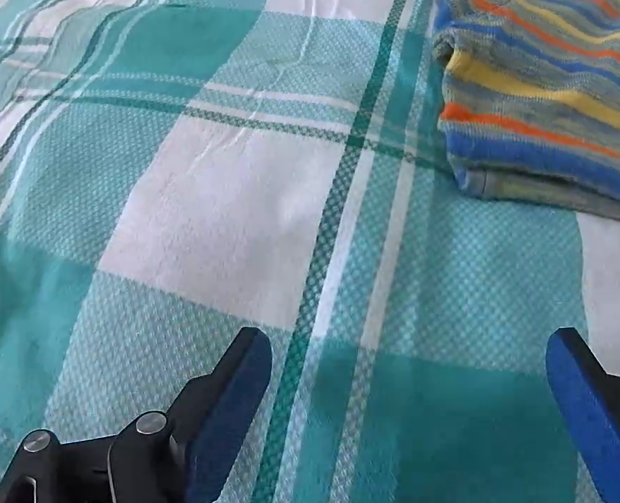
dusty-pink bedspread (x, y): Not in this picture.
which farther the surface at (441, 142) vs the surface at (372, 262): The surface at (441, 142).
striped knit garment (x, y): (589, 82)
